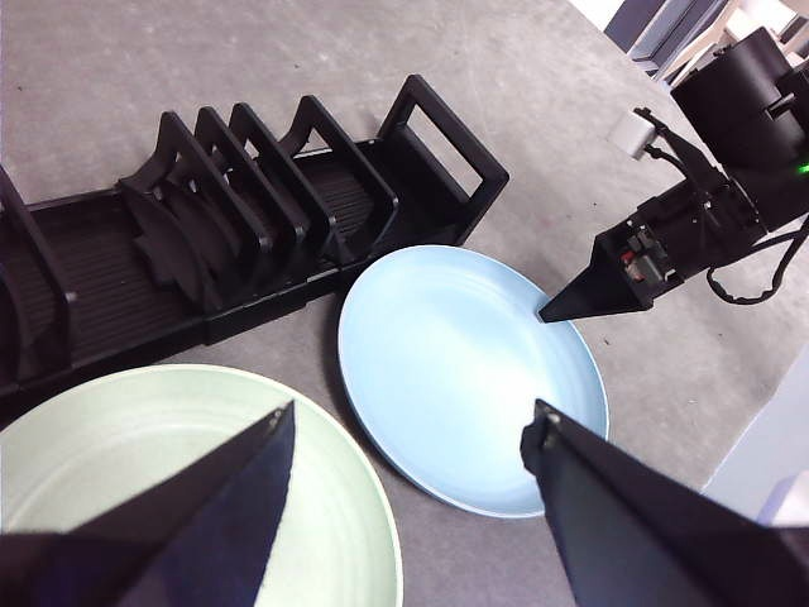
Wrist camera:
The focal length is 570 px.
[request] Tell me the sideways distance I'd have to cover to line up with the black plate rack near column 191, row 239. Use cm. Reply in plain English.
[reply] The left/right gap between the gripper fingers and the black plate rack near column 191, row 239 measures 13.6 cm left.
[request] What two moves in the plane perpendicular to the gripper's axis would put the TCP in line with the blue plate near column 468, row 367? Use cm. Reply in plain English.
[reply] In gripper coordinates, pointing the fingers straight at the blue plate near column 468, row 367 calls for a shift of 3.7 cm right and 11.2 cm down.
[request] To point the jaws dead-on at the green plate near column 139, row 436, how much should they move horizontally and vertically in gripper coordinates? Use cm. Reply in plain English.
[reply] The in-plane displacement from the gripper axis to the green plate near column 139, row 436 amounts to 13.7 cm left and 9.1 cm down.
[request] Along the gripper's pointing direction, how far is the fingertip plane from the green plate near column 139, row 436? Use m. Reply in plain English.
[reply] Along the gripper's pointing direction, the green plate near column 139, row 436 lies ahead of the fingertips by 0.140 m.
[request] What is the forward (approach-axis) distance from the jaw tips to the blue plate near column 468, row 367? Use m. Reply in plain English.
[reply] Only counting the approach direction, the blue plate near column 468, row 367 is forward of the fingertip plane by 0.257 m.
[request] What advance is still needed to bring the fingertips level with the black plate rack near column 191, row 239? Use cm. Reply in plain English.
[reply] The axial distance from the jaws to the black plate rack near column 191, row 239 is 23.5 cm.
